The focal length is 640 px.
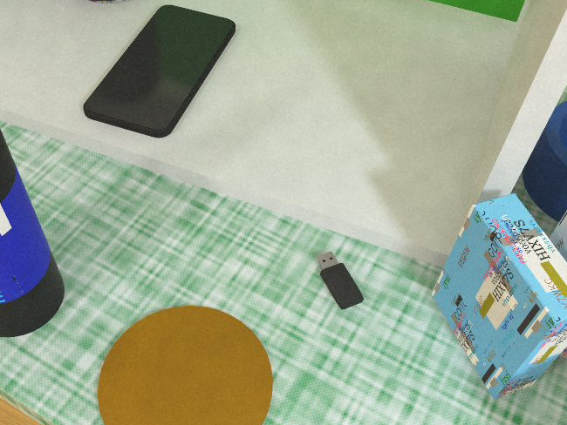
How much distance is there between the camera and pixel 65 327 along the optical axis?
40.4 centimetres

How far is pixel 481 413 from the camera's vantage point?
1.258ft

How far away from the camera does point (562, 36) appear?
0.968ft

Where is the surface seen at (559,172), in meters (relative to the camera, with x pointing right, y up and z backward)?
(0.192, 0.028, -0.456)

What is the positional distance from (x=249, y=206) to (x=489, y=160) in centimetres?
17.0

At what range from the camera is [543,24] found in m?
0.357

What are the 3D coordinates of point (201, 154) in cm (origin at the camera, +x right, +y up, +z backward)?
(-6.2, 4.3, -48.2)

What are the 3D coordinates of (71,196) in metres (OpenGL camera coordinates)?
(-0.155, 0.012, -0.469)

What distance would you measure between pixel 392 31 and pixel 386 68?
0.172 ft

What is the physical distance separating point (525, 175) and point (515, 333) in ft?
0.610

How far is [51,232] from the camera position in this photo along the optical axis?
17.64 inches

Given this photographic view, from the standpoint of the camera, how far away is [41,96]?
1.681 ft

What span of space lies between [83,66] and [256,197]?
0.651 feet

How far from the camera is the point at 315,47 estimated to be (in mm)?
568

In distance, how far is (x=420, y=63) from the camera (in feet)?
1.841

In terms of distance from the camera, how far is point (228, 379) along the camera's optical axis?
38.4cm
